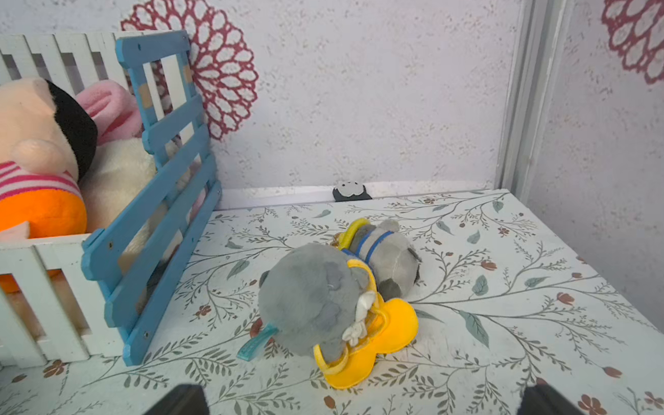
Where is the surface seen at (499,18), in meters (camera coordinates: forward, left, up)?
(0.455, -0.232, 0.241)

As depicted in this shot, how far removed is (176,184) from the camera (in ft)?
1.317

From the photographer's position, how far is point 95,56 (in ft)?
1.440

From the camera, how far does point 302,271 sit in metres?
0.244

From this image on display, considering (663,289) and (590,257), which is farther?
(590,257)

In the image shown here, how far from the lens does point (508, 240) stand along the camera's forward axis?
0.390m

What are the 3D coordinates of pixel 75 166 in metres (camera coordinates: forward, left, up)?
(0.331, 0.228, 0.033)

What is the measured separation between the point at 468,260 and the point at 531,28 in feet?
1.027

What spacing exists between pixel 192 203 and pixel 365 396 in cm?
29.2

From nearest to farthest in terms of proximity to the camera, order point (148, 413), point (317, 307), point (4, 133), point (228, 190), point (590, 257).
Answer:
point (148, 413) → point (317, 307) → point (4, 133) → point (590, 257) → point (228, 190)

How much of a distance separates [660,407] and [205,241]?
441 mm

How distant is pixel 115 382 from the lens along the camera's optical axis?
27.0cm

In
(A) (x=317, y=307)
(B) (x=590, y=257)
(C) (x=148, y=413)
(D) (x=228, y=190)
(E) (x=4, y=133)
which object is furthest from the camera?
(D) (x=228, y=190)

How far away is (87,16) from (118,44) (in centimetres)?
20.8

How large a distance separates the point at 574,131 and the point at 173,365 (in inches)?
19.41

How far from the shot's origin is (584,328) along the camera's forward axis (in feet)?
0.902

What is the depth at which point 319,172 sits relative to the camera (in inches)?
21.21

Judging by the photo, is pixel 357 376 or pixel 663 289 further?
pixel 663 289

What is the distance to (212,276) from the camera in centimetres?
37.1

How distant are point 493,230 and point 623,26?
238 millimetres

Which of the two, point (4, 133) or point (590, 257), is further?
point (590, 257)

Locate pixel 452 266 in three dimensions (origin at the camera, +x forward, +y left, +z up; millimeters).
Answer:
(358, -131, -59)

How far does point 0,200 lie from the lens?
0.897ft
